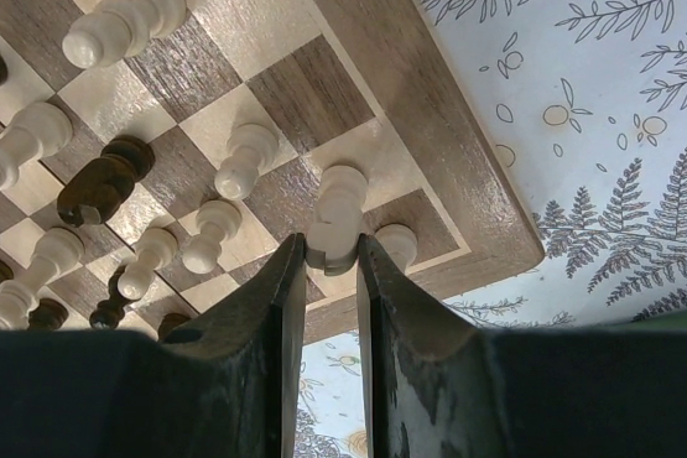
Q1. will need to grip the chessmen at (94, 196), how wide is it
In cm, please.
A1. 1.6 cm

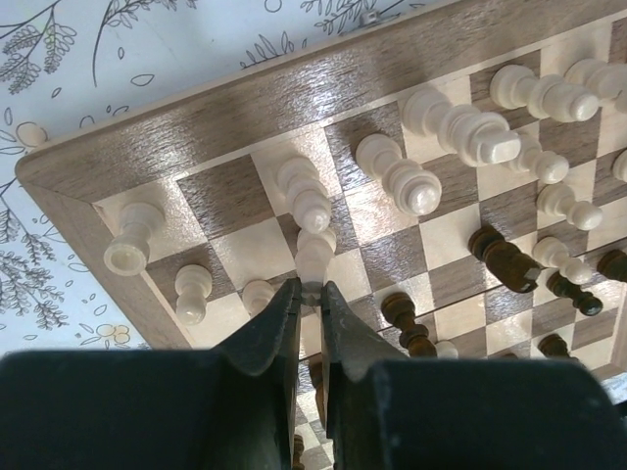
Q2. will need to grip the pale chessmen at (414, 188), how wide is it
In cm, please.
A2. 1.3 cm

